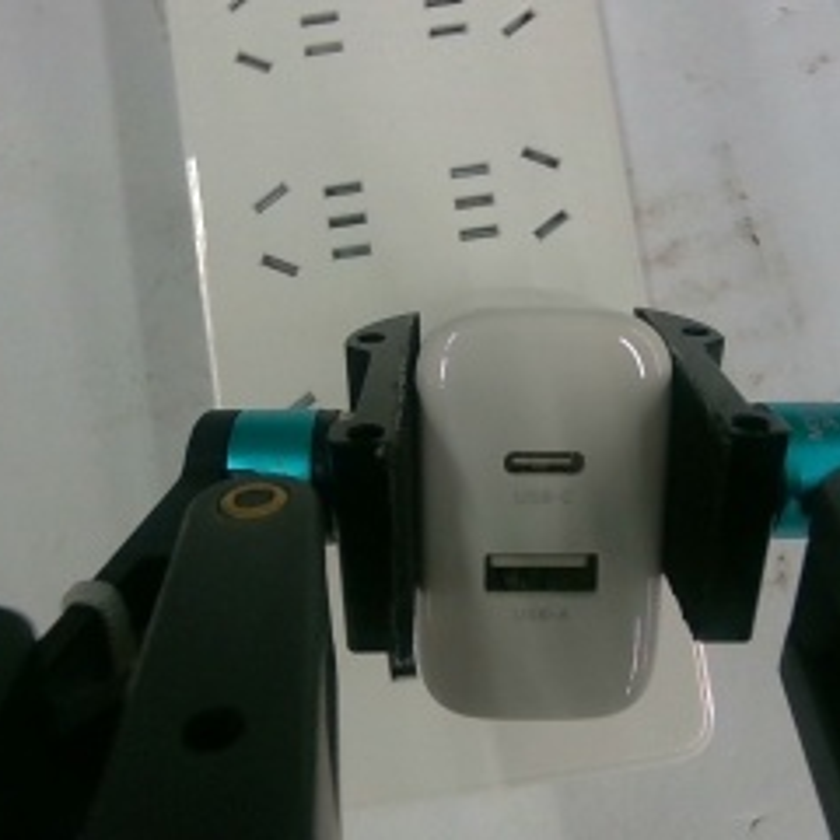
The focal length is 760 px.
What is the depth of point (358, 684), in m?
0.143
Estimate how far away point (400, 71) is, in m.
0.151
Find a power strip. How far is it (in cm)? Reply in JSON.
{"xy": [400, 127], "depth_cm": 15.0}
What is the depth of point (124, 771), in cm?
4.6
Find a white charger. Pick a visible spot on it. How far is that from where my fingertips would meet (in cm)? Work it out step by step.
Where the fingertips would meet: at (524, 463), depth ≈ 11.2 cm
White charger: at (540, 376), depth ≈ 9.0 cm
Ahead = object depth - fingertip depth = 9.0 - 11.2 = -2.2 cm
Right of the fingertips ≈ 0.0 cm
Down from the fingertips ≈ -1.2 cm
Distance = √(ahead² + right² + down²) = √((-2.2)² + 0.0² + (-1.2)²) = 2.5 cm
